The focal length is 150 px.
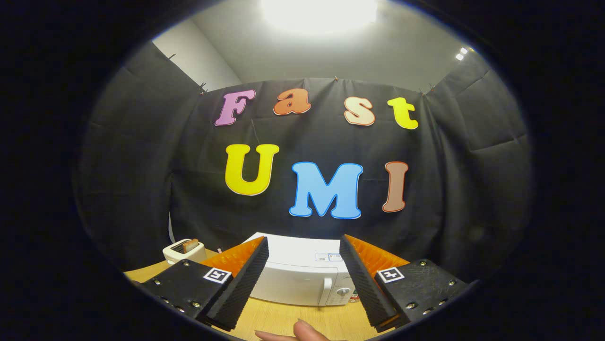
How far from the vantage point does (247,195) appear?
722mm

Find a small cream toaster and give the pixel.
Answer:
(183,251)

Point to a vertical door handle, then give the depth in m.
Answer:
(327,289), 0.313 m

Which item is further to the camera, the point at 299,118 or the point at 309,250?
the point at 299,118

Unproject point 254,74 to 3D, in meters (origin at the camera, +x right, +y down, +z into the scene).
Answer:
(-0.751, -1.692, 1.680)

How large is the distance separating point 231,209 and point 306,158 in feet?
1.601

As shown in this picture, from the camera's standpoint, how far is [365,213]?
659 millimetres

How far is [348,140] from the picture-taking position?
2.337 ft

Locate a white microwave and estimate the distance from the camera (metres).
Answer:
[298,272], 0.330 metres

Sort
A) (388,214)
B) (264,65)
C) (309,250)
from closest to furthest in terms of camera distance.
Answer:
(309,250)
(388,214)
(264,65)

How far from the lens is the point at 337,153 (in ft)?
2.315

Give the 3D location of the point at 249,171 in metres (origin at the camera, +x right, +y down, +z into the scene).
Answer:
(-0.286, -0.031, 0.741)

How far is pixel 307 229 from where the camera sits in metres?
0.677

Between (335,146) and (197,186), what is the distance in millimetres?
810

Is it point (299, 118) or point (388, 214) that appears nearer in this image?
point (388, 214)

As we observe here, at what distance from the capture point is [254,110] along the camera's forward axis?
81.4 centimetres

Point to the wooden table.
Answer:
(283, 322)

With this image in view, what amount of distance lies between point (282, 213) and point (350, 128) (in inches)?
22.83

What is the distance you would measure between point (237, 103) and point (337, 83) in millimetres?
668

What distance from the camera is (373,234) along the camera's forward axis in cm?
65.0

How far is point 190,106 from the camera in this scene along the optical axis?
80.4 cm
